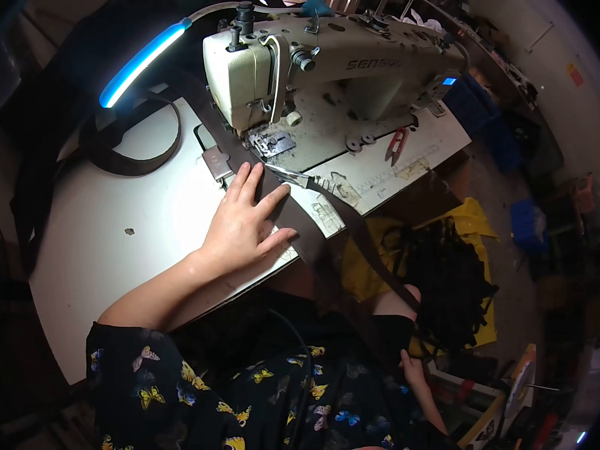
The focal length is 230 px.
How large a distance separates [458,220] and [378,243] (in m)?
0.73

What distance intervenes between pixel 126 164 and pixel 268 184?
0.25 m

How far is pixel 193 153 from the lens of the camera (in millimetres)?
361

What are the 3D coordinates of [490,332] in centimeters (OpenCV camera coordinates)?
(152.1, 82.0, 121.5)

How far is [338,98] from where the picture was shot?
44.7cm

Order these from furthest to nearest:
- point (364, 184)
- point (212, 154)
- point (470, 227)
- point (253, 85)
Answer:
point (470, 227), point (364, 184), point (212, 154), point (253, 85)

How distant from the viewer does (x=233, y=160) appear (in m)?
0.36

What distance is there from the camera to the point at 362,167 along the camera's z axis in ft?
1.37

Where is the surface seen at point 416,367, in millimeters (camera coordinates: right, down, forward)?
(314, 373, 475)

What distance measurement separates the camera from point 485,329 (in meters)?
1.21

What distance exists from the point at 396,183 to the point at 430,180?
0.58 m

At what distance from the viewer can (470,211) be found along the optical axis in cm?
143.7

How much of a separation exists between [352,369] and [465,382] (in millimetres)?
980

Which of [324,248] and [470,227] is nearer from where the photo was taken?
[324,248]

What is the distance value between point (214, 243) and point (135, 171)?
0.647 feet

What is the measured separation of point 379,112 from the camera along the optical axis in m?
0.43

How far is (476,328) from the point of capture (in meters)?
1.20

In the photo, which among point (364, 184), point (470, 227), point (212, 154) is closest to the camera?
point (212, 154)

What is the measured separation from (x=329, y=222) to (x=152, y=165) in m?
0.31

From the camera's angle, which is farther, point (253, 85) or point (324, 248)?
point (324, 248)

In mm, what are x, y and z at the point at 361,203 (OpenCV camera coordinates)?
(107, -37, 396)

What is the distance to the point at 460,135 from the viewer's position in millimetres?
518
